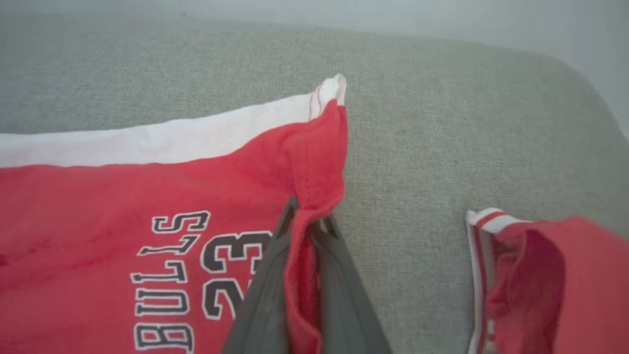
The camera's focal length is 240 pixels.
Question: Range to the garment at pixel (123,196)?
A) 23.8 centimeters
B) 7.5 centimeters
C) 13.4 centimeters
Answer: C

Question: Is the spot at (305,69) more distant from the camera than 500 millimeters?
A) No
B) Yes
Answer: A

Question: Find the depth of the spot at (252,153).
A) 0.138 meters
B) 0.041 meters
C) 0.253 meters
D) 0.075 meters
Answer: A

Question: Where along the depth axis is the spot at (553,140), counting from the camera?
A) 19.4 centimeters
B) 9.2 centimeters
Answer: A

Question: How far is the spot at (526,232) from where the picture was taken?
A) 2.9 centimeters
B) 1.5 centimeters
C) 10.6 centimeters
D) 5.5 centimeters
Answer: C

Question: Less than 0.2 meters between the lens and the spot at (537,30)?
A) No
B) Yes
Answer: A

